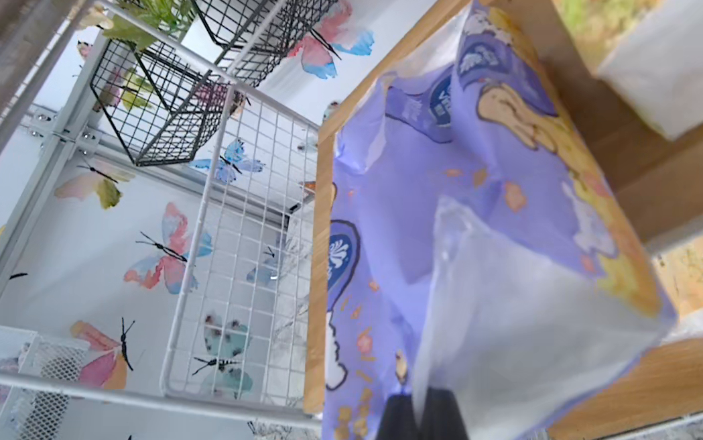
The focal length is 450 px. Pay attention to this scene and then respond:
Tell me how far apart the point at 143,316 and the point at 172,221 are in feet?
0.505

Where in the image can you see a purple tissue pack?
(456, 212)

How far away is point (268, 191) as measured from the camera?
88.3cm

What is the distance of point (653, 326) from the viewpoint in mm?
88

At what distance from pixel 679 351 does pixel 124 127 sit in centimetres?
78.3

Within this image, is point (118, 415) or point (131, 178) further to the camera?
point (131, 178)

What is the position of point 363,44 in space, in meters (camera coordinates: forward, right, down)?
(0.580, 0.018, -0.219)

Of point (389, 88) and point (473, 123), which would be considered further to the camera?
point (389, 88)

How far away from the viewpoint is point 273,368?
773 mm

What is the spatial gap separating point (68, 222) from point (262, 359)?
0.374 meters

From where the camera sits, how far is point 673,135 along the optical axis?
0.117 m

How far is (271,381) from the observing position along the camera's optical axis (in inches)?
30.51

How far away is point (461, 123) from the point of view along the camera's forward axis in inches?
5.00

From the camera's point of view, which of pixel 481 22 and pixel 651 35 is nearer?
pixel 651 35

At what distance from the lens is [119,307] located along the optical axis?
0.770 meters

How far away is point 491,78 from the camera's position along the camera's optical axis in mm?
130

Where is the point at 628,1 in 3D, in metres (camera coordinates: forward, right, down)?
(0.091, 0.063, -0.046)

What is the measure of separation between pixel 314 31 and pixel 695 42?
533 millimetres
